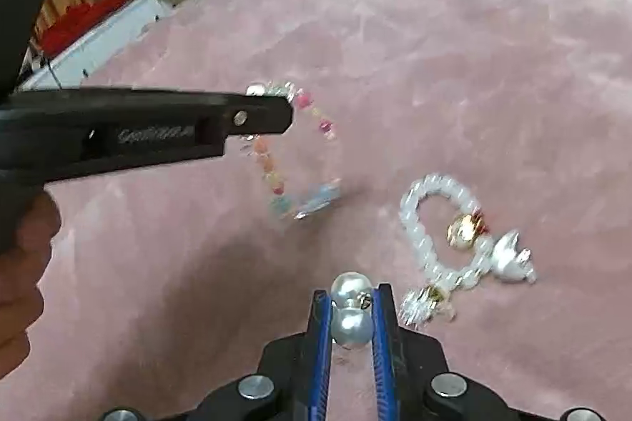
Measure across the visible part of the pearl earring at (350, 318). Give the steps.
Actual span ≈ 2.2 cm
Edges: (350, 271), (350, 347)
Span in the image = 347 − 271 = 76 px
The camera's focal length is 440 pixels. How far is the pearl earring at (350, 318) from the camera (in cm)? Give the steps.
Depth = focal length × actual span / span in the image = 440 × 2.2 / 76 = 12.7 cm
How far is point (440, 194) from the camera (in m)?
0.25
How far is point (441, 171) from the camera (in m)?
0.27
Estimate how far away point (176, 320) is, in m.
0.25
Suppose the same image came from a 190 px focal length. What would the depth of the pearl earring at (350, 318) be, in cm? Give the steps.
Depth = focal length × actual span / span in the image = 190 × 2.2 / 76 = 5.5 cm
